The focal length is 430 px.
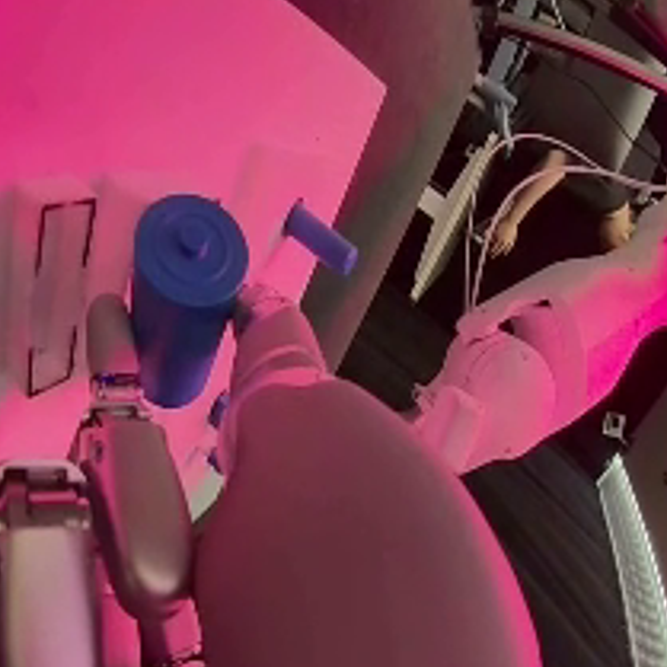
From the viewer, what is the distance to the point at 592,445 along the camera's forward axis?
280.2 cm

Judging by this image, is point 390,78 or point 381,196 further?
point 381,196

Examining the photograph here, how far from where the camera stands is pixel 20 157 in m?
0.089

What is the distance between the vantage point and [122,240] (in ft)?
0.412

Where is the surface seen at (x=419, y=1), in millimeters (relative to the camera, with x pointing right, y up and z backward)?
(76, 202, -307)

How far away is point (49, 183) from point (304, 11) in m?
0.135

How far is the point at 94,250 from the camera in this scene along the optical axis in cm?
11.6

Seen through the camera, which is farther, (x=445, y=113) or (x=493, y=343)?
(x=445, y=113)

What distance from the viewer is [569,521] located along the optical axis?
6.942 ft

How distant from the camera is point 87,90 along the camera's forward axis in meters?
0.101

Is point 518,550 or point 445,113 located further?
point 518,550

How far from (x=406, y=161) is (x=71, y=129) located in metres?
0.439

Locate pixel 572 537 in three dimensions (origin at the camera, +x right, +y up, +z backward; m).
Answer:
(1.277, -0.766, -2.014)

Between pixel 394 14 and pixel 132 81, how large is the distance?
0.727 feet

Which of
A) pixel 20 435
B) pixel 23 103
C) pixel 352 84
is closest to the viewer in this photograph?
pixel 23 103

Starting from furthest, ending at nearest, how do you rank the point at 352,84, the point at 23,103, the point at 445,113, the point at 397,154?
the point at 445,113 → the point at 397,154 → the point at 352,84 → the point at 23,103

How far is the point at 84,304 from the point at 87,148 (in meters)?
0.040

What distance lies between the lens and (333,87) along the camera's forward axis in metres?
0.240

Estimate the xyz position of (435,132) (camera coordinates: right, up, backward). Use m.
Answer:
(0.142, 0.212, -0.565)

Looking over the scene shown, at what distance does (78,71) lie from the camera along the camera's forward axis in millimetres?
96

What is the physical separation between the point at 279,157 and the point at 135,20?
4.45 inches

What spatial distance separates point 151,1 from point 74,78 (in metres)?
0.031

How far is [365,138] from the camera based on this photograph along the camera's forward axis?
32.5cm
